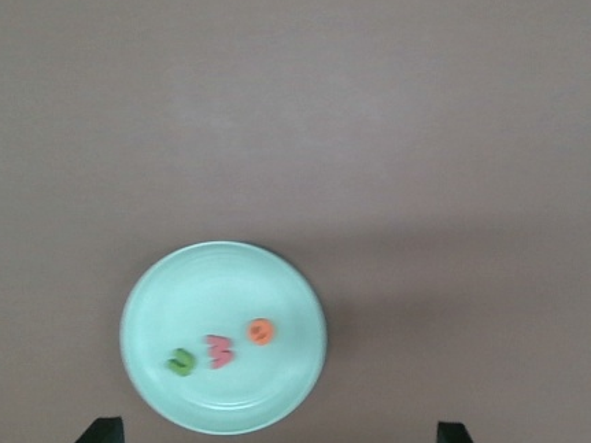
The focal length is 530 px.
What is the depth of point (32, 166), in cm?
52.7
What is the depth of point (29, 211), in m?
0.53
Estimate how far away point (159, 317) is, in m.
0.54
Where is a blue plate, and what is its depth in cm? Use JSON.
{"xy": [224, 325], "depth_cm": 54.4}
